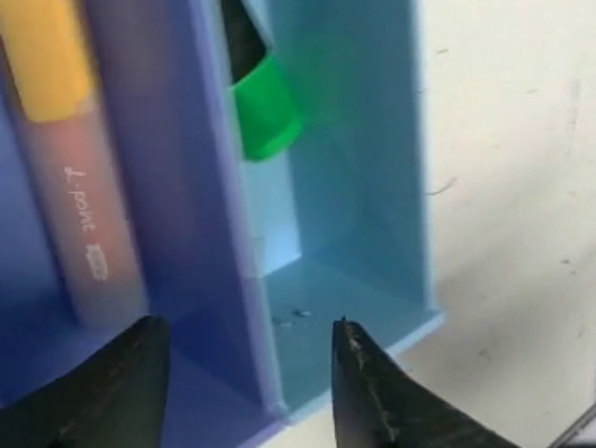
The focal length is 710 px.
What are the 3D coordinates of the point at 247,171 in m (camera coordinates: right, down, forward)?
(-0.019, -0.020, 0.268)

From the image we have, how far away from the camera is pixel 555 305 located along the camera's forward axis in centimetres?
47.0

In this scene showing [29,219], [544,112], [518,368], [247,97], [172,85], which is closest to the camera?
[172,85]

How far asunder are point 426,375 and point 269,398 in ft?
0.652

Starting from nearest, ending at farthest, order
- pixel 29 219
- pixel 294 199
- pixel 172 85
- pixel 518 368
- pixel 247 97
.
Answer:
pixel 172 85
pixel 29 219
pixel 247 97
pixel 294 199
pixel 518 368

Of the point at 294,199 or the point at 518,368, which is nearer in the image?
the point at 294,199

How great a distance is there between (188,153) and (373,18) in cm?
7.7

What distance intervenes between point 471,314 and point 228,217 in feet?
0.834

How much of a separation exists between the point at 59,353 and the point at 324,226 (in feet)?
0.363

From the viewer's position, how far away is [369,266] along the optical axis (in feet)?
0.876

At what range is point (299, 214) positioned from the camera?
0.288m

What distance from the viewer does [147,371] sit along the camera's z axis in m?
0.126

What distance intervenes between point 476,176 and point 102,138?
222 mm

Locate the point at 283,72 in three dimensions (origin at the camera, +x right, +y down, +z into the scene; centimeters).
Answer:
(-0.5, -5.6, 26.2)

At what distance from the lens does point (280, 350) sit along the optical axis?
241 mm

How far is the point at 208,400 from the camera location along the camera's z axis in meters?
0.216

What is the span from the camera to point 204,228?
19.6 cm

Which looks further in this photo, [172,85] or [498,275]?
[498,275]

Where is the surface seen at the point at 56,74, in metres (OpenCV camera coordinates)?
(-0.068, -0.042, 0.196)

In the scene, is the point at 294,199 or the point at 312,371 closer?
the point at 312,371

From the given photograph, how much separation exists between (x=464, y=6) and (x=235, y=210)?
0.204m

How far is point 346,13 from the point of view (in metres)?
0.229

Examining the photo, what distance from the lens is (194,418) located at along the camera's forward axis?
0.688ft
